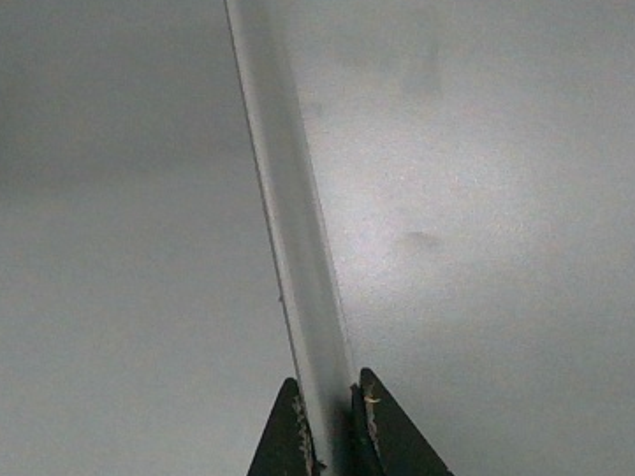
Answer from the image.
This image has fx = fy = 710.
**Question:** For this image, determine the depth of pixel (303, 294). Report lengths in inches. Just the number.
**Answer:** 3.9

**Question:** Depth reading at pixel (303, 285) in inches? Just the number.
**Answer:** 4.0

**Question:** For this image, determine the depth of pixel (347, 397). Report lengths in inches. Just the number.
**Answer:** 3.7

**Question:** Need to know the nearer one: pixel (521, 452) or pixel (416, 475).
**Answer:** pixel (416, 475)

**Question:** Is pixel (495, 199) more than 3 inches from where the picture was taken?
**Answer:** yep

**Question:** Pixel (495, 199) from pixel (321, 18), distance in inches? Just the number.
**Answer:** 1.8

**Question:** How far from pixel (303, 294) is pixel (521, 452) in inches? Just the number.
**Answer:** 1.5

